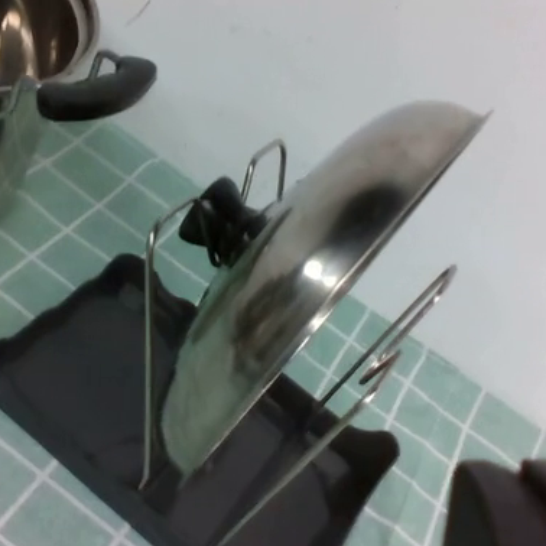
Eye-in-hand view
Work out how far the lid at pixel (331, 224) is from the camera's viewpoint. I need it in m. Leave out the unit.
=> 0.319
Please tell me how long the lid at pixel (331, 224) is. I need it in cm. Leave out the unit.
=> 17.5
